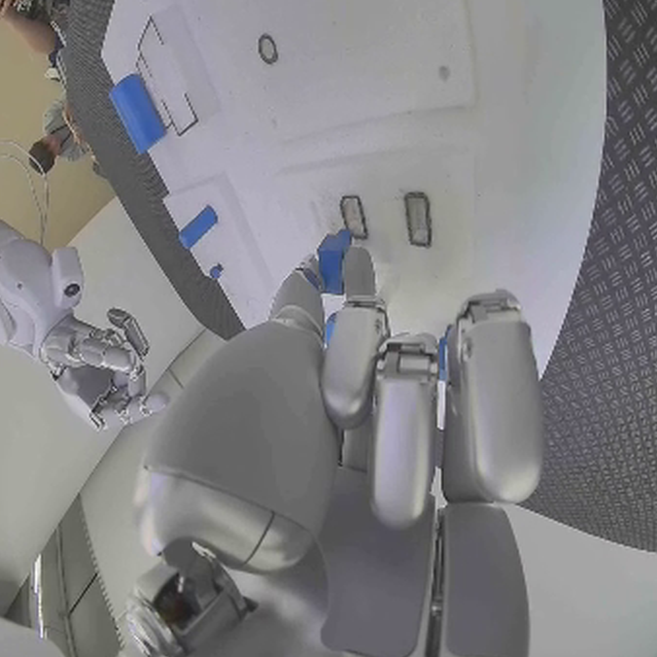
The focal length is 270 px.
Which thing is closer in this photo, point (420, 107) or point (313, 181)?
point (420, 107)

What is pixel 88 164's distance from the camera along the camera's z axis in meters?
1.454

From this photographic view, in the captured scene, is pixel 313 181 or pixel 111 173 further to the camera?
pixel 111 173

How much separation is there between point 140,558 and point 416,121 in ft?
4.704

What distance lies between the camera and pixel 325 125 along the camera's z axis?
111 millimetres

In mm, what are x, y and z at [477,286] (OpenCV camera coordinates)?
(79, -17, 127)

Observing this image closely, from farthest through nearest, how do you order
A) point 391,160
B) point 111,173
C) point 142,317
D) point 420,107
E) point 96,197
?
point 96,197, point 142,317, point 111,173, point 391,160, point 420,107

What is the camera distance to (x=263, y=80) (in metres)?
0.111

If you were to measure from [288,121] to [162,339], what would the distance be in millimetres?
1558

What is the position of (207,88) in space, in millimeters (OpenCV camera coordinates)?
(-77, -127, 131)

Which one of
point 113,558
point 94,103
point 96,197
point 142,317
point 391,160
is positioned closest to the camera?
point 391,160

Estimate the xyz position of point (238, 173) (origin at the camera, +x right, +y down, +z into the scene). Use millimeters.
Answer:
(-67, -94, 176)

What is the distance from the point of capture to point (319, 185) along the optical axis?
13.8 cm

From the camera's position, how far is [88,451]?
3.089 feet

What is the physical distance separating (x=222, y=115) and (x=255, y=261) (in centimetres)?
10.8

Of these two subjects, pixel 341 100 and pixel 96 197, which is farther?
pixel 96 197

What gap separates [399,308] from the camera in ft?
0.553

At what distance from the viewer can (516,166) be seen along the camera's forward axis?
0.081 m

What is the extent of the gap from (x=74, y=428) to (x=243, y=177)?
1458 millimetres

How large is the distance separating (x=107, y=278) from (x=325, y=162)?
56.26 inches

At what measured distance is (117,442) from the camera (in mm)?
1203

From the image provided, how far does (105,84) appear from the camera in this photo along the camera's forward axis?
0.200 meters

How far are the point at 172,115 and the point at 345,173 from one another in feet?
0.462
